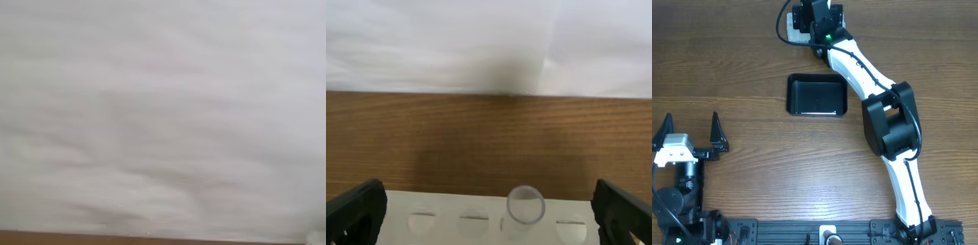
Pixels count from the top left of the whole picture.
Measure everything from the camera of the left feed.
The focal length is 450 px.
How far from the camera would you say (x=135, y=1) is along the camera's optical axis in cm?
58.6

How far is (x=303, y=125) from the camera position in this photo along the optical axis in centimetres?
62.9

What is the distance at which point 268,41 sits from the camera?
60.1 centimetres

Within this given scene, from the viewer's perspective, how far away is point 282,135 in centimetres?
63.3

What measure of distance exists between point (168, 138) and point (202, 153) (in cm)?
5.4

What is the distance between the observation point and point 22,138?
63.1 centimetres

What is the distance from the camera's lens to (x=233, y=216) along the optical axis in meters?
0.664

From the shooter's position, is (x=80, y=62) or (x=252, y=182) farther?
(x=252, y=182)

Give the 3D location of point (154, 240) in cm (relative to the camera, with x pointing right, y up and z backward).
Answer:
(-1.3, -17.9, -66.5)

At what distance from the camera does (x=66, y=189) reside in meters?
0.652

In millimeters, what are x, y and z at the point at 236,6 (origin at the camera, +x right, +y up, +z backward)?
(93, 147, -589)

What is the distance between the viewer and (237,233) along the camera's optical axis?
0.671 metres

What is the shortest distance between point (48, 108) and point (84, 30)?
0.117 meters

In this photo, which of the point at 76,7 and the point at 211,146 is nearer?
the point at 76,7

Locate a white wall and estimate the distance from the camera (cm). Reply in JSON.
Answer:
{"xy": [81, 65], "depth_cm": 60.6}

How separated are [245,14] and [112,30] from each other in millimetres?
174

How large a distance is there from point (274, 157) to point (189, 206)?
0.465 ft

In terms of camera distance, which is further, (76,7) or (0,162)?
(0,162)
